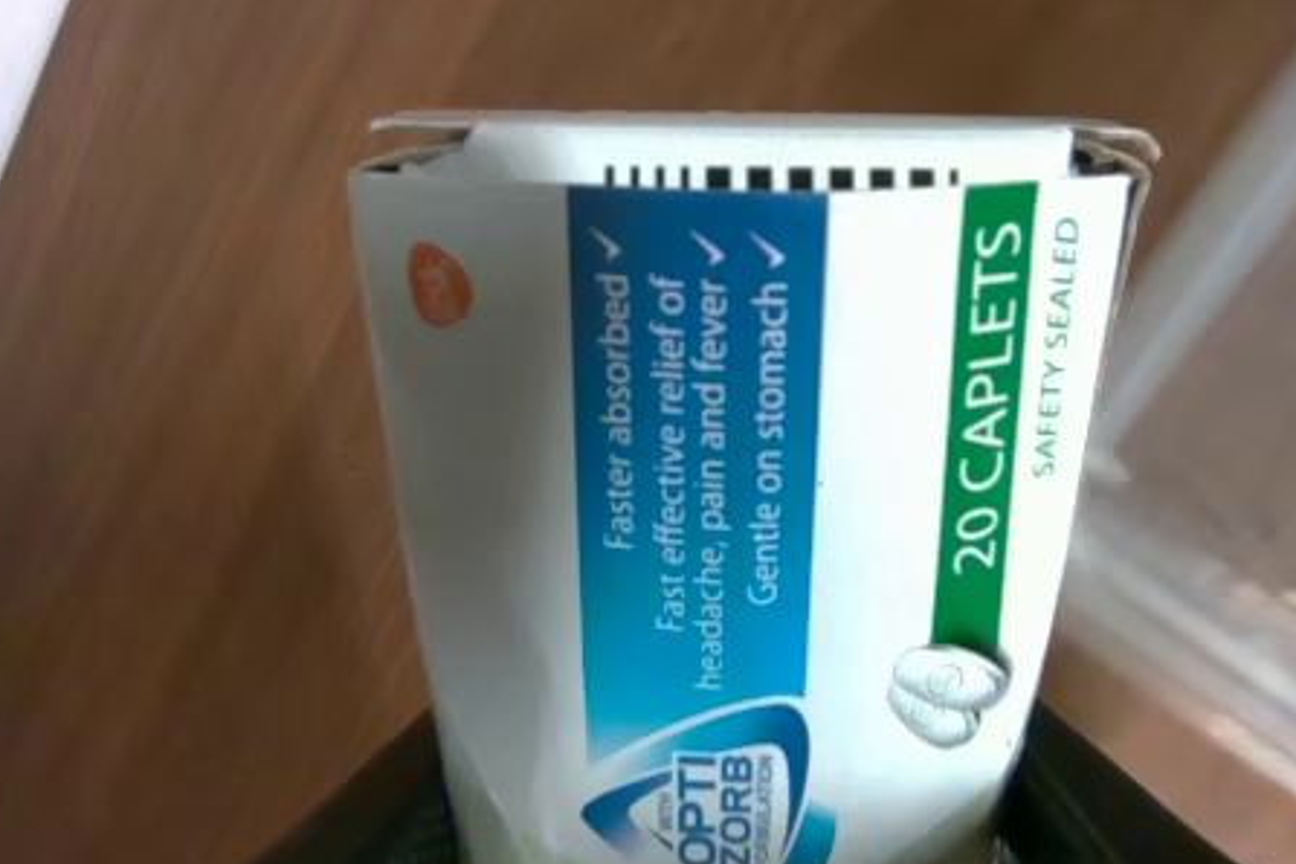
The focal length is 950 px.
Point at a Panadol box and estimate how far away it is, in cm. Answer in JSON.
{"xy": [737, 323], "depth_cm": 5.7}
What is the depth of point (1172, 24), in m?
0.25
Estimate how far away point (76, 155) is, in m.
0.34
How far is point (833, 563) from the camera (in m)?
0.06
